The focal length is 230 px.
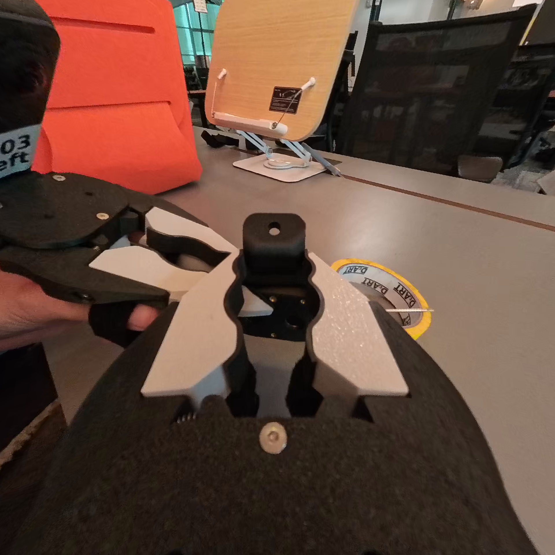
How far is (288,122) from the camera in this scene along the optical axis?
433 mm

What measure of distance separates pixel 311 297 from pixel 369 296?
174 mm

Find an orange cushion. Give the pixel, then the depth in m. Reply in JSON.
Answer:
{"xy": [114, 99], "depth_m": 0.349}

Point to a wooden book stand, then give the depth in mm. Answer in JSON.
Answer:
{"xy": [276, 69], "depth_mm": 437}

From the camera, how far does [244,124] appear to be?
1.554 ft

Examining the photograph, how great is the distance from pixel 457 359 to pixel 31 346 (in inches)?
15.12

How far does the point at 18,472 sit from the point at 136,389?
178 millimetres

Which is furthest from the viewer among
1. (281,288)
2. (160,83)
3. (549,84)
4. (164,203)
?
(549,84)

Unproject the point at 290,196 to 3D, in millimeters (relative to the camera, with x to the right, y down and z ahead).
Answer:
(26, -163, 470)

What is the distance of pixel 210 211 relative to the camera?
421 millimetres

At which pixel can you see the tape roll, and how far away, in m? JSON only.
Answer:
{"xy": [387, 288], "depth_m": 0.244}

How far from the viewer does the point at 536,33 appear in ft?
5.432

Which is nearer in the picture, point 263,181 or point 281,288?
point 281,288

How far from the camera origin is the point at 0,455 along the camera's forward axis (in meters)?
0.154

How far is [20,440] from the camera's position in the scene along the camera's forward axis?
0.161 meters

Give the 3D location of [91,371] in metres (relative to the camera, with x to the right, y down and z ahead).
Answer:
(-0.155, 0.078, 0.193)

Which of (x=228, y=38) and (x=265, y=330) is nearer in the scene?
(x=265, y=330)

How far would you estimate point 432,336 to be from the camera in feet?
0.710

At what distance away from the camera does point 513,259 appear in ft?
0.996

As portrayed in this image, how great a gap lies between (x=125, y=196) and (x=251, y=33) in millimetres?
529
